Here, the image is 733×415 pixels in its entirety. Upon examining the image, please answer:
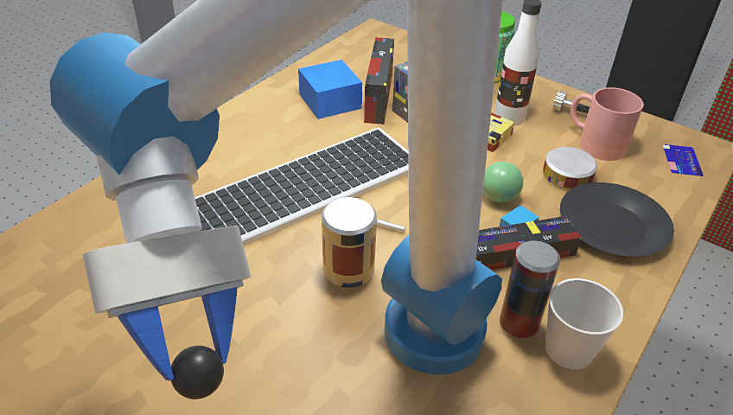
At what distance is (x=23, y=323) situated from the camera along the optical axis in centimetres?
84.8

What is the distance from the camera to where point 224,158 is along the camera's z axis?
3.693 ft

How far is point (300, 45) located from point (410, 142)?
16.2 centimetres

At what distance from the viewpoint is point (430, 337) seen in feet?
2.616

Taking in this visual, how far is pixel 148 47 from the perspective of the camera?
0.510m

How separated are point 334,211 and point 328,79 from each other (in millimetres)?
436

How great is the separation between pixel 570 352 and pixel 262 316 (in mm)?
398

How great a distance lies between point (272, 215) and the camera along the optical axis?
0.992 meters

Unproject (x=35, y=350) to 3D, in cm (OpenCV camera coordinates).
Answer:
(-41.9, 18.1, 81.7)

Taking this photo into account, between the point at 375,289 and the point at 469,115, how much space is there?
15.94 inches

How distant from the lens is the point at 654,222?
1.011 m

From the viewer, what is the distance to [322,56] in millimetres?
1408

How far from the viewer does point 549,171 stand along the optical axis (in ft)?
3.551

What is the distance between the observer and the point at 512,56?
3.736ft

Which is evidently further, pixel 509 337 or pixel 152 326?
pixel 509 337

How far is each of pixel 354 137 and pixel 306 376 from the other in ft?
1.626

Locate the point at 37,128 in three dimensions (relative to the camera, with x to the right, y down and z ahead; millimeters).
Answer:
(-1342, -323, 2639)

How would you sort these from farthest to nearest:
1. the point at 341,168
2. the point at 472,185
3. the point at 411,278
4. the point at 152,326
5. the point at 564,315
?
the point at 341,168 → the point at 564,315 → the point at 411,278 → the point at 472,185 → the point at 152,326

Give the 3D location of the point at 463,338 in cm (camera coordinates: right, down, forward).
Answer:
(11.7, 15.8, 77.9)

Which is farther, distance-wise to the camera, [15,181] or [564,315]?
[15,181]

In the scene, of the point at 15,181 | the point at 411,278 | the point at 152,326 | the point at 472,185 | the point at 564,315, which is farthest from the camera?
the point at 15,181

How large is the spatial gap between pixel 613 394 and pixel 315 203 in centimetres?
50.3
